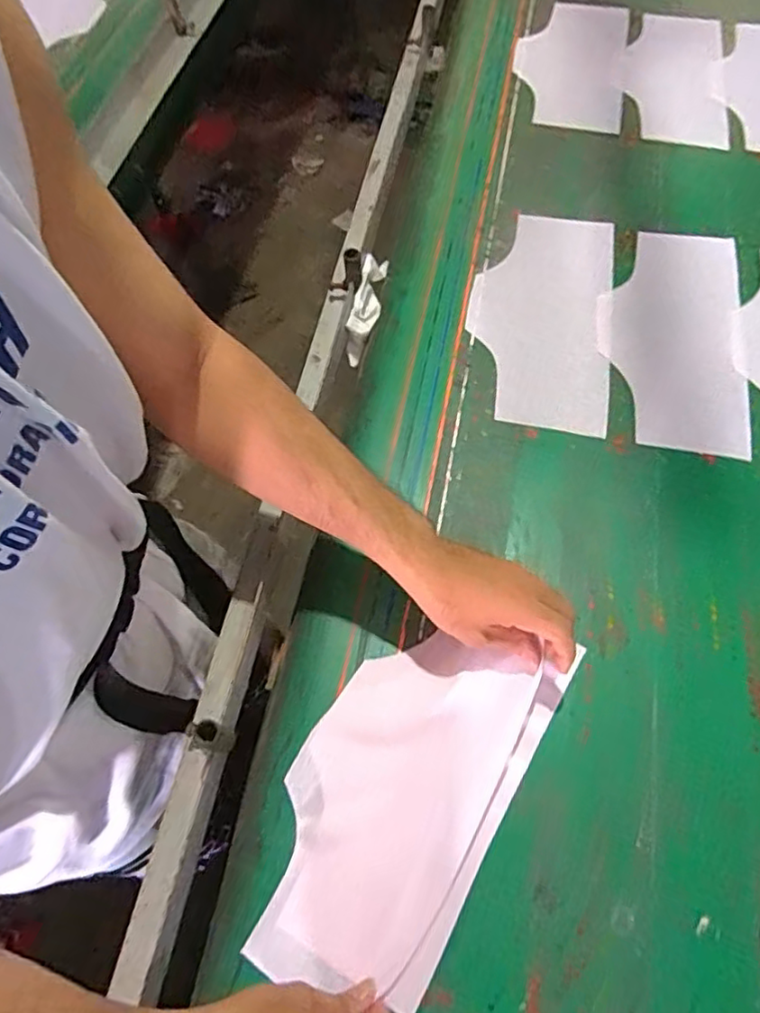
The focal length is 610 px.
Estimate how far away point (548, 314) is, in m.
0.72
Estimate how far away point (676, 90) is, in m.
0.92
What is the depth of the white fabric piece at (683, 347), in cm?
70.7
